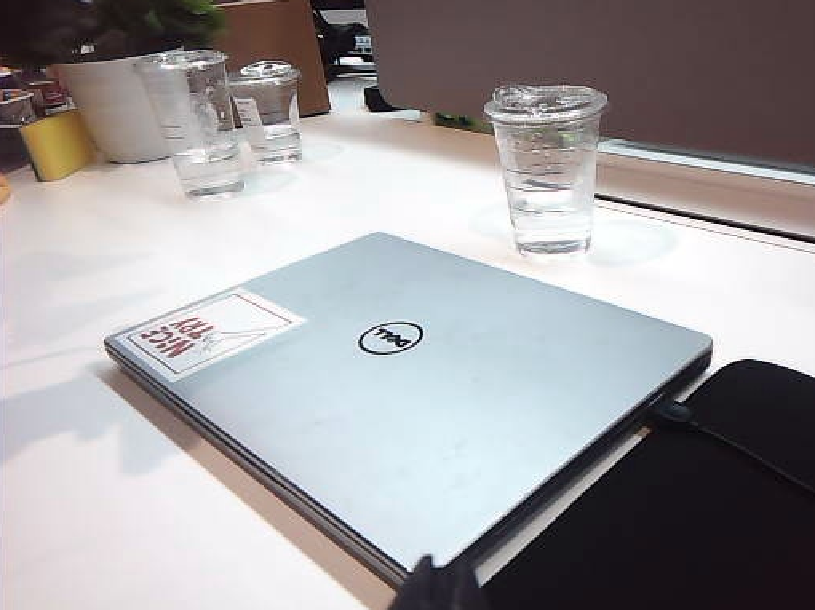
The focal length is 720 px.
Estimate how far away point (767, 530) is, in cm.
30.2
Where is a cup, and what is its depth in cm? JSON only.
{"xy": [544, 123], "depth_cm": 52.5}
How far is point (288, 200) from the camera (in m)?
0.784
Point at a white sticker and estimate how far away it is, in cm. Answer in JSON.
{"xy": [189, 339], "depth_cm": 46.7}
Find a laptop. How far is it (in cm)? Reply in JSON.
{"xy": [413, 390], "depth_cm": 39.4}
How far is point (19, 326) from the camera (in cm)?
54.9
